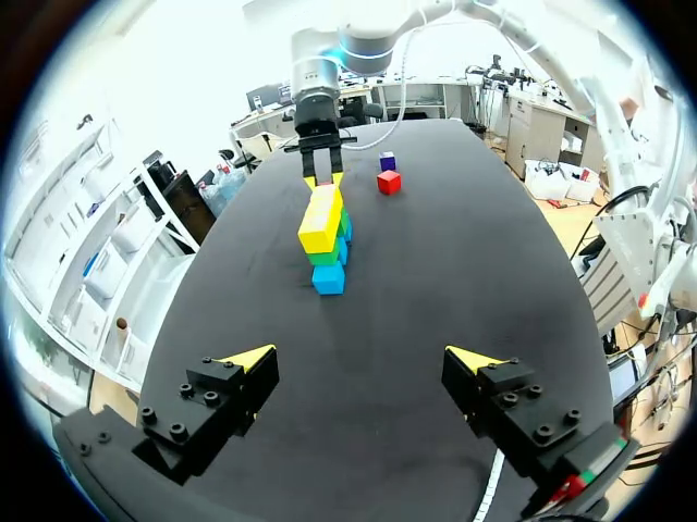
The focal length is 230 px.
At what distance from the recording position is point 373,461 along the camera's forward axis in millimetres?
150

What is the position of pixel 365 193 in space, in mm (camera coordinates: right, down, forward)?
(11, -136, 410)

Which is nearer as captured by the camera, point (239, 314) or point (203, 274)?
point (239, 314)

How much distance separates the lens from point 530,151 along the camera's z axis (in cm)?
133.8

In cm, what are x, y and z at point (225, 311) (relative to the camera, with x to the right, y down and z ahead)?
(-19.5, 6.6, 29.1)

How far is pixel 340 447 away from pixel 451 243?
280 mm

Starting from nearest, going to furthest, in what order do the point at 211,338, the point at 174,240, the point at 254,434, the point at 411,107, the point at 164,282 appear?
the point at 254,434 < the point at 211,338 < the point at 164,282 < the point at 174,240 < the point at 411,107

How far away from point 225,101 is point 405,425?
3475 millimetres

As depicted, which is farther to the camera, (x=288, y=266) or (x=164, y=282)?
(x=164, y=282)

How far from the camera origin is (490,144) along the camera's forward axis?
203.3cm

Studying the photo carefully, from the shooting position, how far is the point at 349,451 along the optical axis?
0.524 feet

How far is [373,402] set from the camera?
0.190 m

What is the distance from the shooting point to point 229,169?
5.840ft

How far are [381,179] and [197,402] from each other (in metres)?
0.395

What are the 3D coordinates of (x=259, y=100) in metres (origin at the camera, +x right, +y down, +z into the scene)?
(-1.201, -2.007, 2.041)

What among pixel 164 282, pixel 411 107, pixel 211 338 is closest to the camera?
pixel 211 338

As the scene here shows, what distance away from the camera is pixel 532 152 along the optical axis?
1.343 metres

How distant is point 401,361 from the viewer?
212 millimetres

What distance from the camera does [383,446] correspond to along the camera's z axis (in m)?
0.159

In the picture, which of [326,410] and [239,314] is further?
[239,314]

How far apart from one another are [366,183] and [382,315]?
0.944 ft

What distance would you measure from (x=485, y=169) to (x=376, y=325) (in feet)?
1.335

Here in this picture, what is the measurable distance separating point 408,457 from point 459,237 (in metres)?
0.277
